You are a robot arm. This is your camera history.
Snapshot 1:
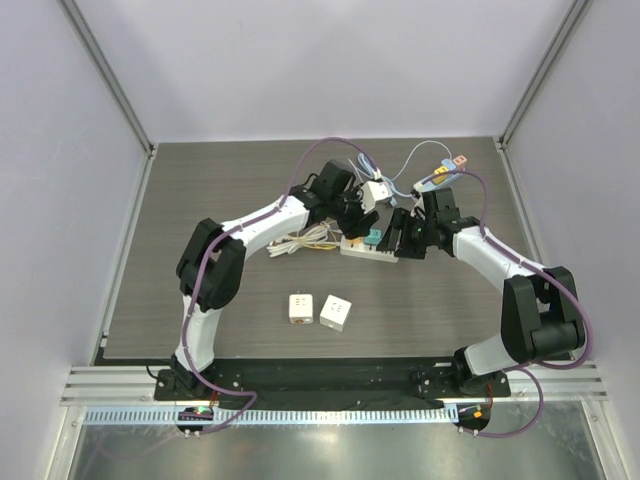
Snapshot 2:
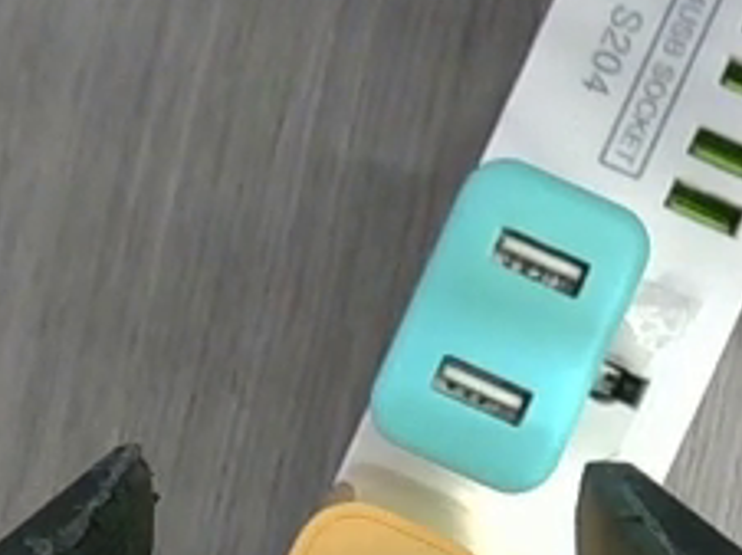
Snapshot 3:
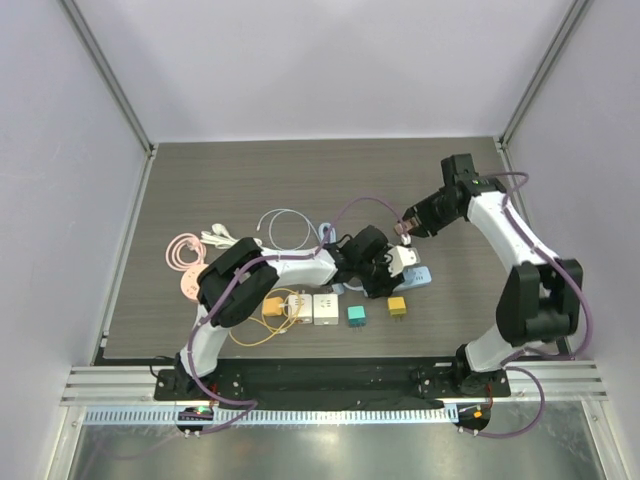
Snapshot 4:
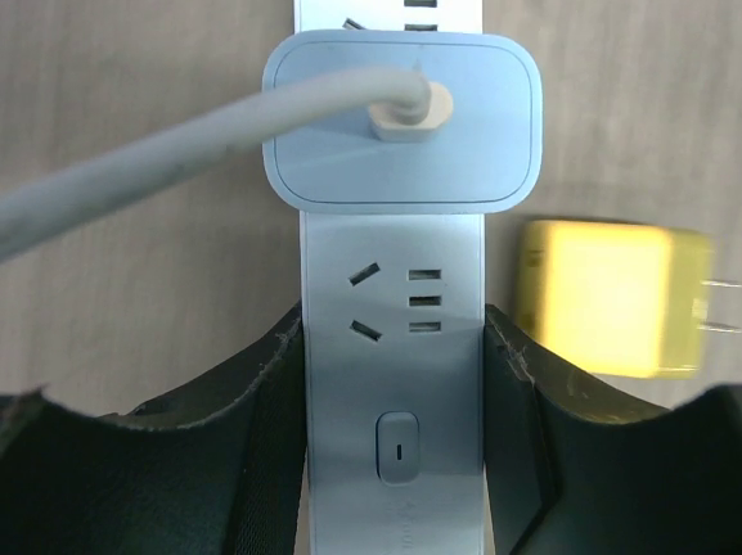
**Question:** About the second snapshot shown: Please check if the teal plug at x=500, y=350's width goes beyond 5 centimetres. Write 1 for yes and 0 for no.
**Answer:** 0

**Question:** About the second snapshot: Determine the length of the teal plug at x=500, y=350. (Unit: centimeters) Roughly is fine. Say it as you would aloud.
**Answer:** Four centimetres

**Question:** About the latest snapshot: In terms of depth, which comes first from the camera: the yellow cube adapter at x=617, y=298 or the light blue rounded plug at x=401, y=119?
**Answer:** The light blue rounded plug

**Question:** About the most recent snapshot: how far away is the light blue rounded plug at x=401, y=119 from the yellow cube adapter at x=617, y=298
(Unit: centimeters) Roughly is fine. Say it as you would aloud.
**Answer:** Eight centimetres

